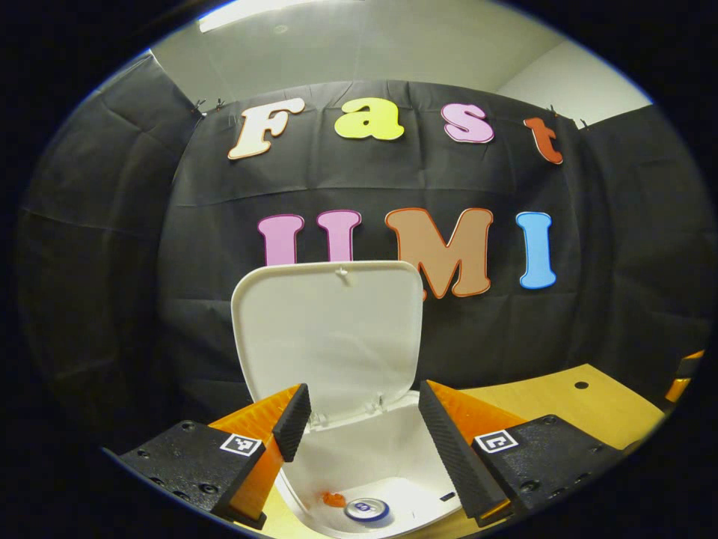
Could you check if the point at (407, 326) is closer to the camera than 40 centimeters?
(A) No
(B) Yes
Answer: B
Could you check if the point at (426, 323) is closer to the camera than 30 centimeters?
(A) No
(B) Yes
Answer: A
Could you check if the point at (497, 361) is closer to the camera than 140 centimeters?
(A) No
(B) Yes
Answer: B
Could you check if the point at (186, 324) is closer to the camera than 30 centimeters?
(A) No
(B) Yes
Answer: A
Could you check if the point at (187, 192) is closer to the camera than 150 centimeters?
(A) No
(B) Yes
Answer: B
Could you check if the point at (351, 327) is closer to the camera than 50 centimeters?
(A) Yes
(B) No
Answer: A
